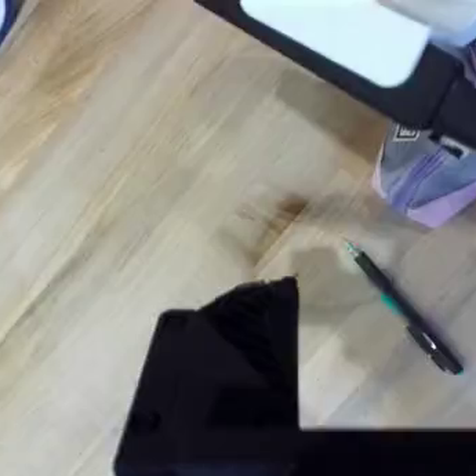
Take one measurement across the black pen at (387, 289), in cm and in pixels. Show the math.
Actual size: about 14.1 cm
Edge pixels: (347, 241), (456, 373)
Apparent size = sqrt((456 - 347)^2 + (373 - 241)^2) = 171 px
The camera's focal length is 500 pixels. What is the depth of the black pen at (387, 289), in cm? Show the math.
Distance from the camera = focal length * actual size / apparent size = 500 * 14.1 / 171 = 41.2 cm
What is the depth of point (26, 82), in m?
0.475
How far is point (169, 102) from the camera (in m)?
0.456
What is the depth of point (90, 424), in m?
0.470
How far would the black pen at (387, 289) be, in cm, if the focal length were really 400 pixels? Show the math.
Distance from the camera = focal length * actual size / apparent size = 400 * 14.1 / 171 = 33.0 cm
